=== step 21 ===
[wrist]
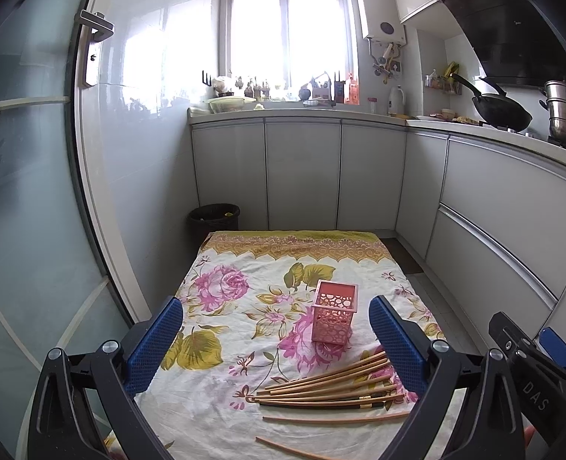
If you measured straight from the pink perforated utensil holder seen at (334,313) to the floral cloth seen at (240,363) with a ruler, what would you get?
Somewhere around 0.193 m.
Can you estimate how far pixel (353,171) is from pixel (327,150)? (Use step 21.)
My estimate is 0.187 m.
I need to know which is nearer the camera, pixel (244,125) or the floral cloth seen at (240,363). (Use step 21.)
I'd say the floral cloth seen at (240,363).
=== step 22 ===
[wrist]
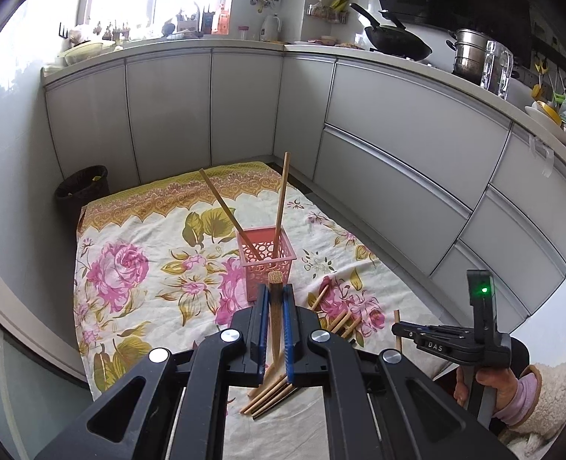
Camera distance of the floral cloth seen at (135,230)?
About 0.451 m from the camera.
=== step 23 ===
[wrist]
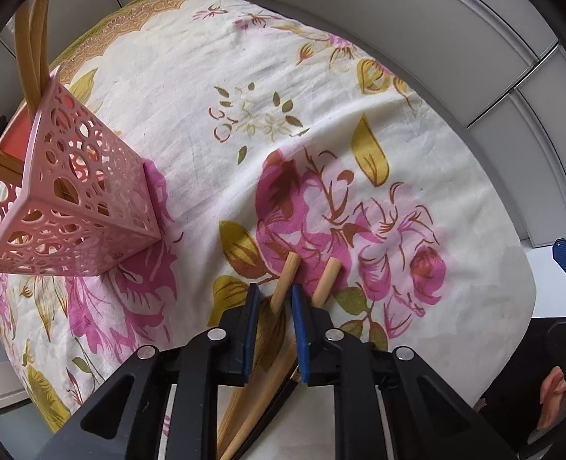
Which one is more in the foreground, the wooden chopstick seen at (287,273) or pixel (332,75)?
It looks like the wooden chopstick seen at (287,273) is nearer.
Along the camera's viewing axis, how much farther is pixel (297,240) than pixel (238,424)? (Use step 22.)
Something like 0.287 m.
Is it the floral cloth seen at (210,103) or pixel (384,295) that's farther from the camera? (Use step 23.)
The floral cloth seen at (210,103).
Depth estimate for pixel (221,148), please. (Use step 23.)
It's about 0.143 m away.
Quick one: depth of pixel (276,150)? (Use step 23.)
It's roughly 0.130 m from the lens.
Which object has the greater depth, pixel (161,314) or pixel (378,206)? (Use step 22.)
Pixel (378,206) is the farther one.
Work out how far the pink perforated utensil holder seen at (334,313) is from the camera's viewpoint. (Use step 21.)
0.372 m.
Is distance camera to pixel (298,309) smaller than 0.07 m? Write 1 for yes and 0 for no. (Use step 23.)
0
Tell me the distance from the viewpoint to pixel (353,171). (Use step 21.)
Roughly 1.220 m.
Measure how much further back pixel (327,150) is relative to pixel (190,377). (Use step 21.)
Pixel (327,150) sits 0.852 m further back.
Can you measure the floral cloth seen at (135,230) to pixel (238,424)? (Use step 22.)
Roughly 0.445 m.
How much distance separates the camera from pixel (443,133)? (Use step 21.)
Looks like 0.794 m.
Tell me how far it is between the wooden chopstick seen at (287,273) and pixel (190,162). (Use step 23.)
The distance is about 0.096 m.
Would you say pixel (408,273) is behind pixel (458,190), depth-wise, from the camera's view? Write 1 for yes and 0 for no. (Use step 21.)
1
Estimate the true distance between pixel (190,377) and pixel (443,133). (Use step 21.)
Looks like 1.226 m.
